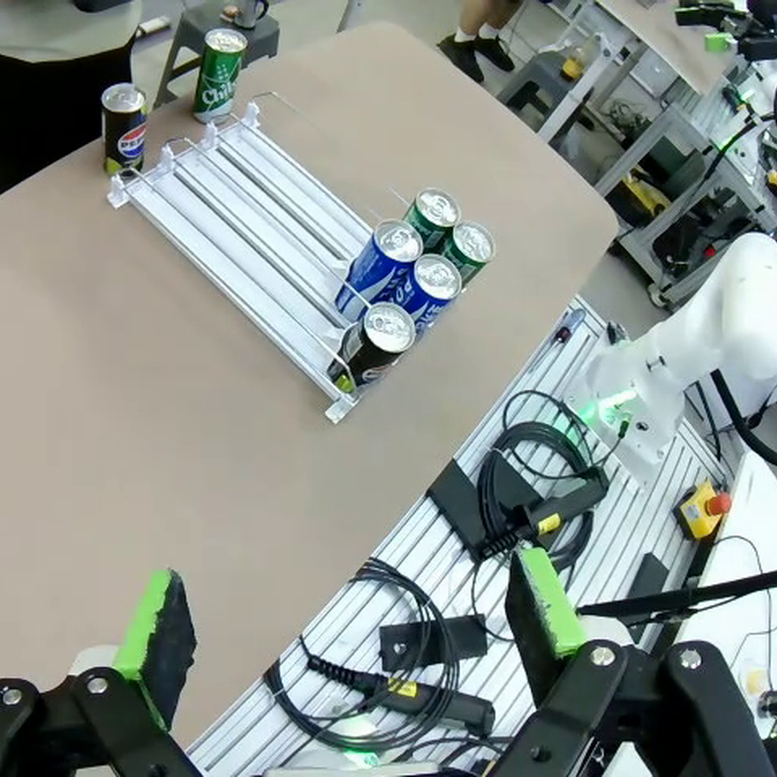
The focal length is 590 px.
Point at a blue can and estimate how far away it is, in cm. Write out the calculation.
Position in the image: (394, 246)
Opposite edges: (358, 258), (397, 284)
Span in the image = √((397 − 358)² + (284 − 258)²) = 47 px
Real span ≈ 4.8 cm
Depth = focal length × real span / span in the image = 590 × 4.8 / 47 = 60.3 cm
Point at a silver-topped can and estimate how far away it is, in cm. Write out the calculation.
Position in the image: (433, 214)
Opposite edges: (412, 204), (449, 230)
Span in the image = √((449 − 412)² + (230 − 204)²) = 45 px
Real span ≈ 4.7 cm
Depth = focal length × real span / span in the image = 590 × 4.7 / 45 = 61.6 cm
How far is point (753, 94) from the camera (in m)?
1.506
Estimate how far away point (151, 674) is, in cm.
11.3
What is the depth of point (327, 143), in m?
0.776
